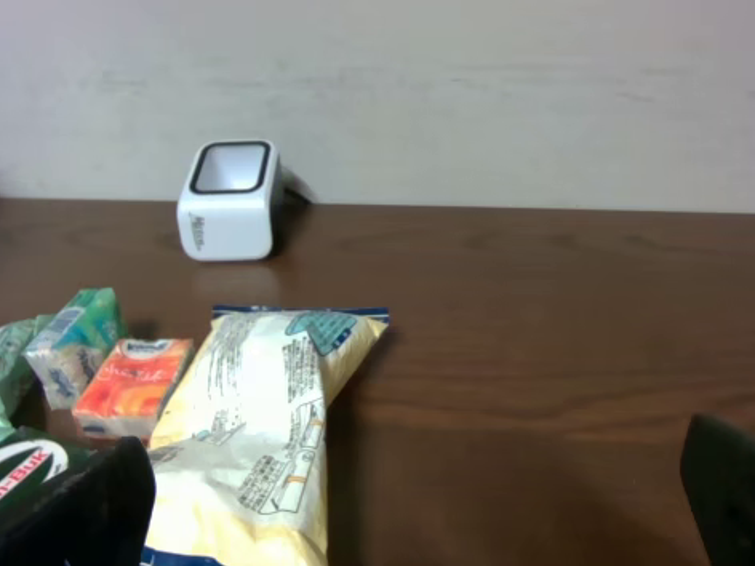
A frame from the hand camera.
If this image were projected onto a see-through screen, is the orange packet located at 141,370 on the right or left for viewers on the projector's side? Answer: left
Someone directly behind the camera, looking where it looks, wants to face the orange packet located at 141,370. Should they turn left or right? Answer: left
